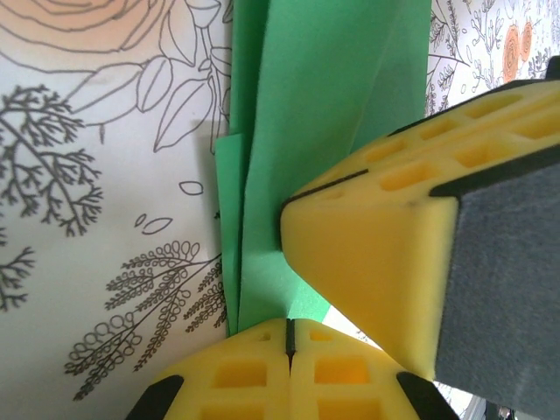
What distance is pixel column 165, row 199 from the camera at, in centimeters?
6.7
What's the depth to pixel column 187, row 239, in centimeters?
7.1
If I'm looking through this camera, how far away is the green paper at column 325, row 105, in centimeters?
8.6
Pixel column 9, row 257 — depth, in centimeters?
5.0
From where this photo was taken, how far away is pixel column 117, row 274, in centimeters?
6.2
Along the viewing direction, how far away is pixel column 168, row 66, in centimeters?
6.3
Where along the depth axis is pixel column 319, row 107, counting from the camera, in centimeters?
8.5
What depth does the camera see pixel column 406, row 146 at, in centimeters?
7.8
